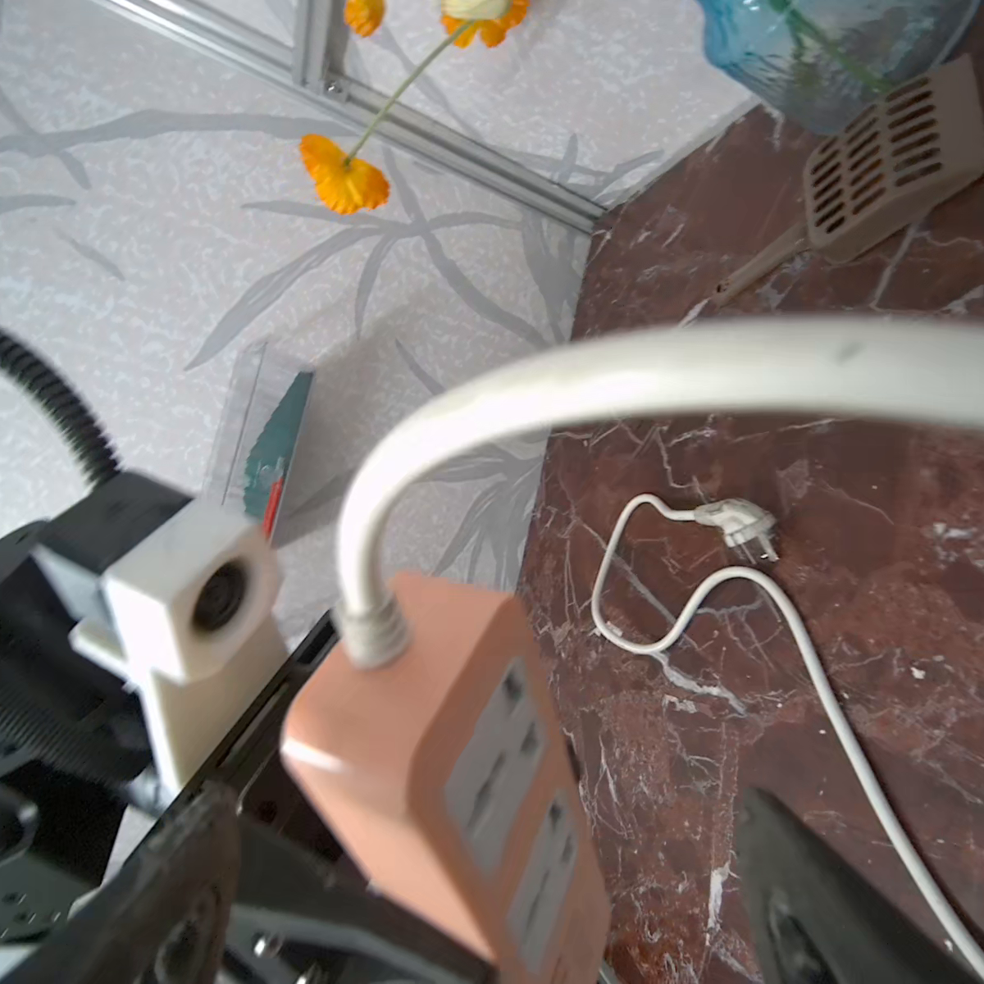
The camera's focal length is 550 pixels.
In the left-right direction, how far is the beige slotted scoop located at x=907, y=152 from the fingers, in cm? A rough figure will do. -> Right: 26 cm
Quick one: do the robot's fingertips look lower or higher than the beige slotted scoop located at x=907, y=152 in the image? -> Lower
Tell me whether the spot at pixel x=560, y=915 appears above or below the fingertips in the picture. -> Below
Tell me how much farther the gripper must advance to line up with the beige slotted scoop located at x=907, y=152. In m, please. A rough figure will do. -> Approximately 0.33 m
